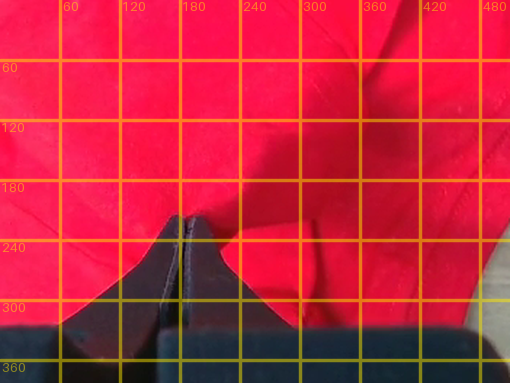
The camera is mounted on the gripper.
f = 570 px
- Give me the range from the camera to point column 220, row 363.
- 33 mm
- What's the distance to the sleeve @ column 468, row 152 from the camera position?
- 207 mm
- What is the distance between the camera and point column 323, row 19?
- 215 mm
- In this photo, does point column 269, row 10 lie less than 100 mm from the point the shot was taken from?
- no
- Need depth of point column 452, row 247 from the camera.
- 213 mm
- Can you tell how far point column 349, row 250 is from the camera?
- 229 mm
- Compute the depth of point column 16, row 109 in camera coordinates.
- 198 mm
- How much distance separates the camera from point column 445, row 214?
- 213 mm
